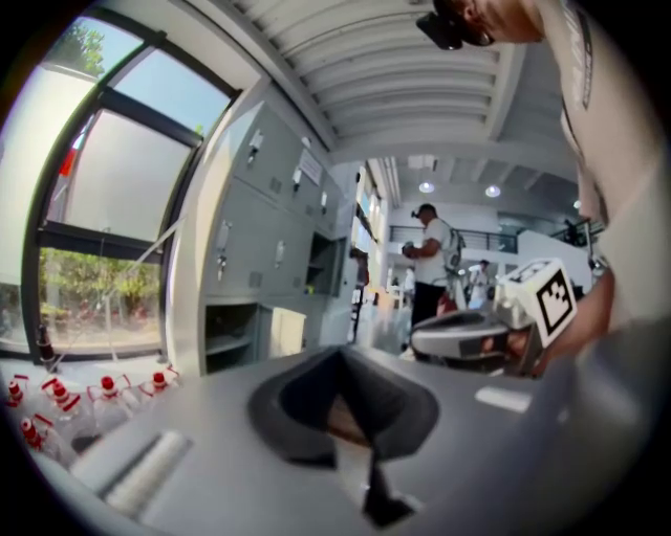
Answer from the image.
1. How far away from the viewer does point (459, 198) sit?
4.88 m
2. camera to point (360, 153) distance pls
1.70 m
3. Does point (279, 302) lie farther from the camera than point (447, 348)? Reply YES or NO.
YES
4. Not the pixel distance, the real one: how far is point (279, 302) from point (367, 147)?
1.92 m
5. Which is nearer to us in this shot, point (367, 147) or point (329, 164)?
point (367, 147)
